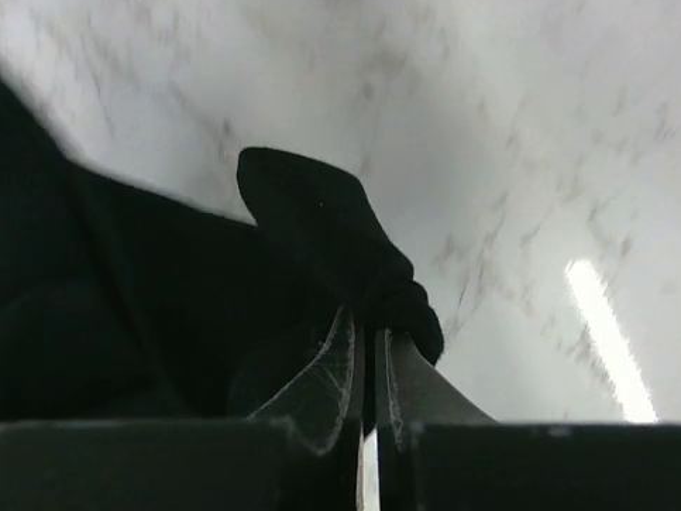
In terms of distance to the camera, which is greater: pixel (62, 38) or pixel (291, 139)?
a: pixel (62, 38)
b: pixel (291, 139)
a
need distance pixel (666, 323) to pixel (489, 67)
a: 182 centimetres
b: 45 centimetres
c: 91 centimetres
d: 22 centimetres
d
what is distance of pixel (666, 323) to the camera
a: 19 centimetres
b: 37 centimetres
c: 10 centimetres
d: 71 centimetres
b
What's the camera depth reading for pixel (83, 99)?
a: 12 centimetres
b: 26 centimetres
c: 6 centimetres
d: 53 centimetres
d
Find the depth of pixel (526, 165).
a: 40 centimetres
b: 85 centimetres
a
